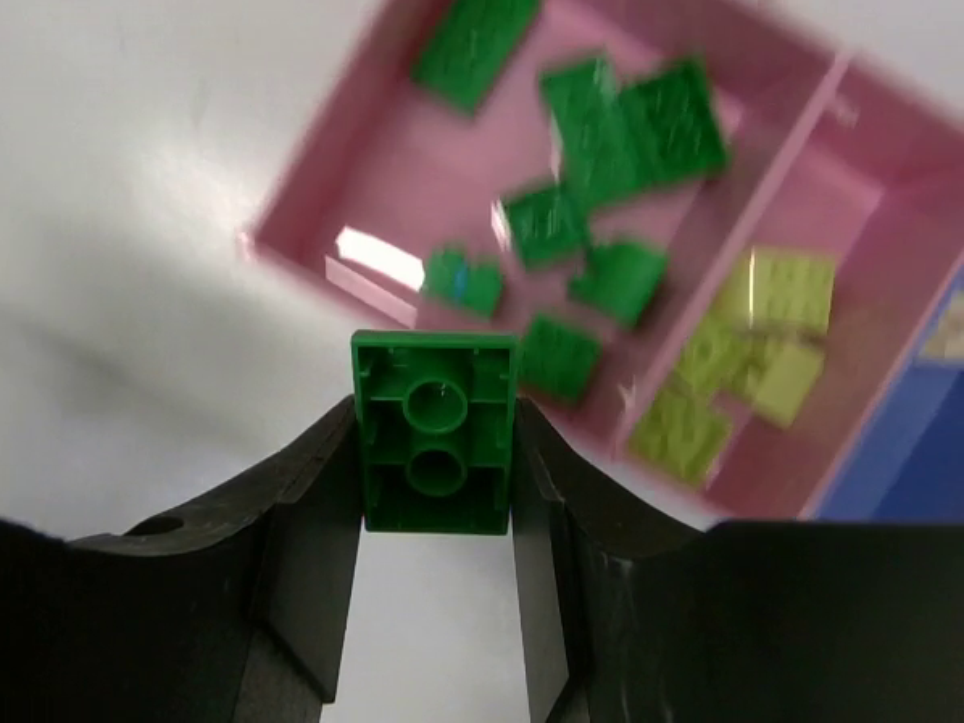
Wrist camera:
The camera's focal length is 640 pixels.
### Could you say whether the blue tray at <914, 433> or the dark green lego at <434, 430> is closer to the end effector tips?
the dark green lego

### how much further does the gripper need to advance to be level with the large pink tray at <357, 189>
around 15.1 centimetres

### right of the claw: the smaller pink tray at <884, 191>? (Y/N)
Y

